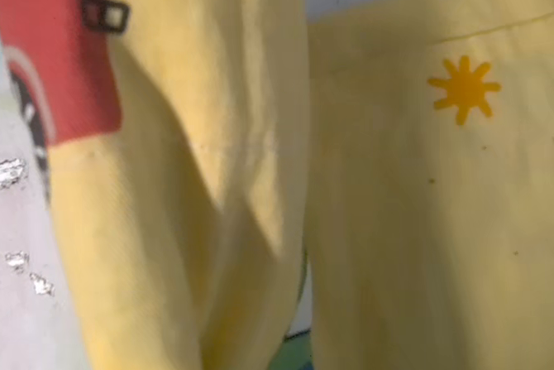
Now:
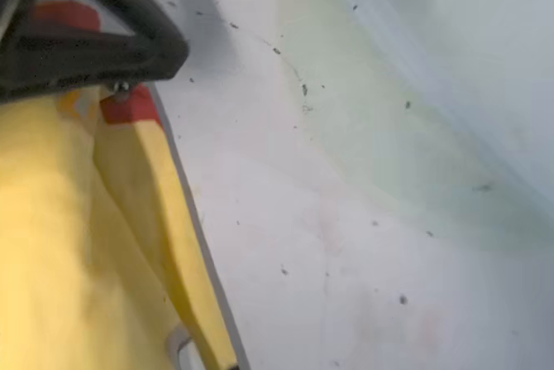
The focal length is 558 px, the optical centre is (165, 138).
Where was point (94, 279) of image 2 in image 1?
moved
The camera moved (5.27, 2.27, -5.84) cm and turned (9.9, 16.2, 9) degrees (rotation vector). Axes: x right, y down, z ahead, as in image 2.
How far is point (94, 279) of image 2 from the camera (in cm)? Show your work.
Match in image 1: it moved, so can't triangulate
Depth ≈ 17.9 cm
